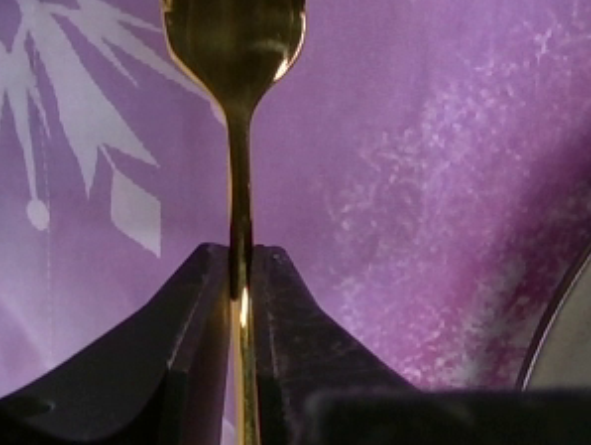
<question>does the camera sit more than 3 in from pixel (227, 58)
Write 1 for yes and 0 for no.</question>
<answer>1</answer>
<question>Along the viewing direction, how far away is pixel (139, 64) (inches)? Digits only.</question>
<answer>6.2</answer>
<question>is pixel (163, 434) behind pixel (576, 104) depth-wise
Write 1 for yes and 0 for no.</question>
<answer>0</answer>
